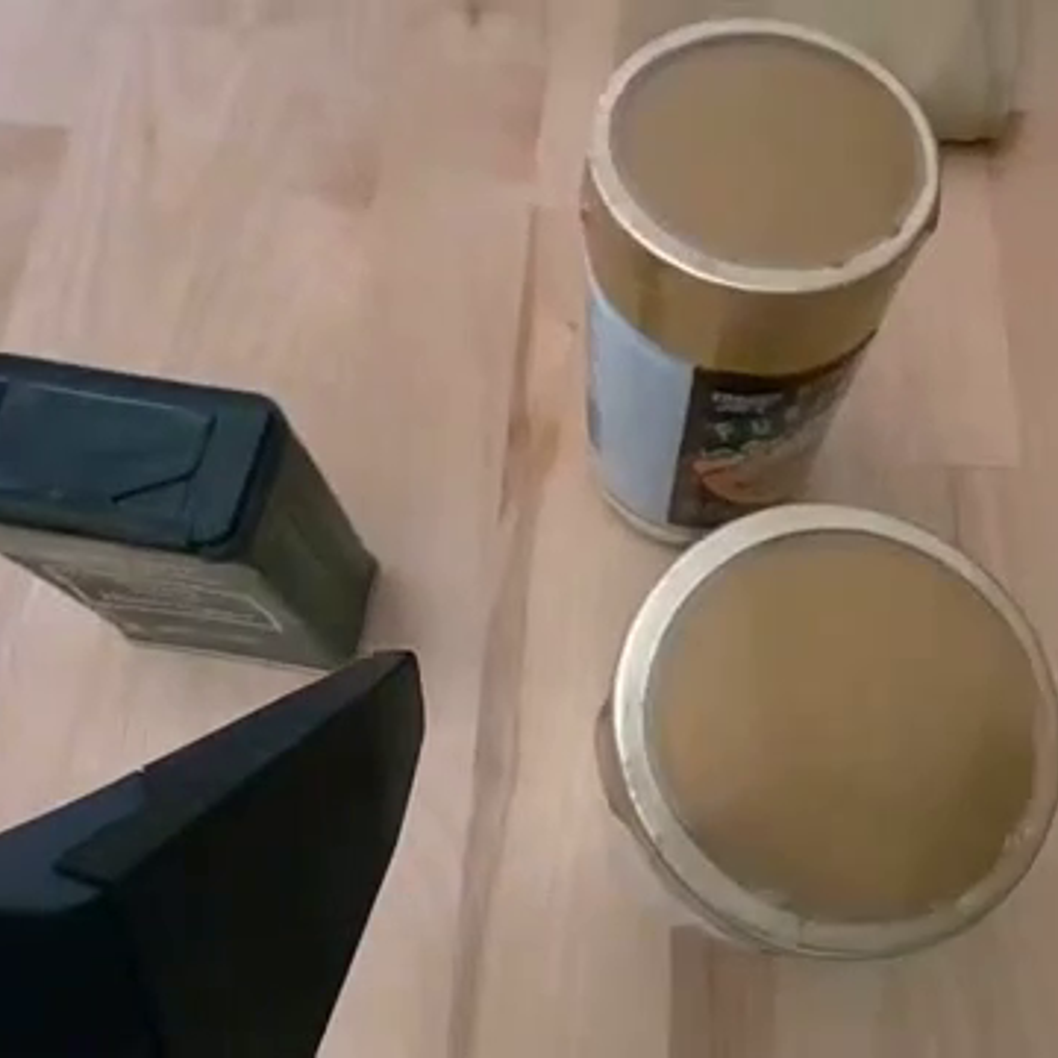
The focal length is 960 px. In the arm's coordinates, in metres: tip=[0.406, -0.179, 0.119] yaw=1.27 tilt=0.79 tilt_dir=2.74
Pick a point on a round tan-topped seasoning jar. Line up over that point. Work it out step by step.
Round tan-topped seasoning jar: pixel (827, 721)
Going straight down, the gripper lands at: (734, 728)
Error right in the image ≈ 0.012 m
Error up in the image ≈ 0.001 m
Image right, in the arm's axes = (cos(yaw), sin(yaw)) = (cos(1.27), sin(1.27)) = (0.296, 0.955)
Image up, in the arm's axes = (-sin(yaw), cos(yaw)) = (-0.955, 0.296)
Move = error right × image right + error up × image up = 0.012 × (0.296, 0.955) + 0.001 × (-0.955, 0.296) = (0.003, 0.012) m
Goal = tip + move = (0.406, -0.179) + (0.003, 0.012) = (0.409, -0.167) m
Length of the move = √(0.003² + 0.012²) = 0.012 m
Lined up already (within 0.02 m)? 0.012 < 0.02, so yes
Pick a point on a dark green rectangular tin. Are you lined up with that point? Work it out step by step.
Dark green rectangular tin: pixel (142, 506)
Going straight down, the gripper lands at: (734, 728)
Error right in the image ≈ -0.092 m
Error up in the image ≈ 0.041 m
Image right, in the arm's axes = (cos(yaw), sin(yaw)) = (cos(1.27), sin(1.27)) = (0.296, 0.955)
Image up, in the arm's axes = (-sin(yaw), cos(yaw)) = (-0.955, 0.296)
Move = error right × image right + error up × image up = -0.092 × (0.296, 0.955) + 0.041 × (-0.955, 0.296) = (-0.066, -0.076) m
Goal = tip + move = (0.406, -0.179) + (-0.066, -0.076) = (0.340, -0.255) m
Length of the move = √((-0.066)² + (-0.076)²) = 0.101 m
Lined up (within 0.02 m)? 0.101 ≥ 0.02, so no
